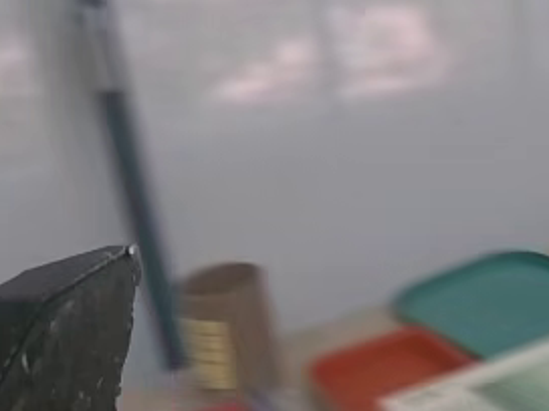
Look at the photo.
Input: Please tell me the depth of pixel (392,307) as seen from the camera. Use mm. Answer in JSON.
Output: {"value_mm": 770}
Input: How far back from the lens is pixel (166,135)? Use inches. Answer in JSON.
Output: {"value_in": 33.2}
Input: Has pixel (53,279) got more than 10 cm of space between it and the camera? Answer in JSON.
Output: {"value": false}
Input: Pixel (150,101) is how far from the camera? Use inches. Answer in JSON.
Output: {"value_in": 32.7}
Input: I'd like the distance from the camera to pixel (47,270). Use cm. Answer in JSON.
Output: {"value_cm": 9.0}
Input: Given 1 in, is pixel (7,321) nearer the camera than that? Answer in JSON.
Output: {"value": false}
